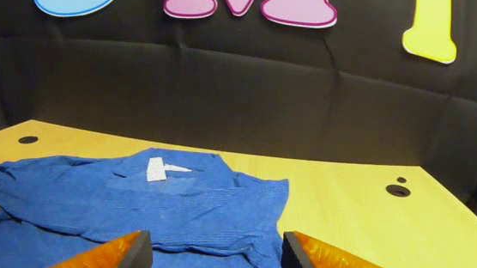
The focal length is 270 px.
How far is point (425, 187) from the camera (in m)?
0.439
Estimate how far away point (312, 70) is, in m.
0.523
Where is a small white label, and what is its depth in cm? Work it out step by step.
Position in the image: (159, 168)
Endpoints: (147, 169), (190, 169)
Apparent size = 190 - 147 = 43 px
Physical size ≈ 8.0 cm
Depth = focal length · physical size / apparent size = 270 · 8.0 / 43 = 50.2 cm
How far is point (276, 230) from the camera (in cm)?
31.8
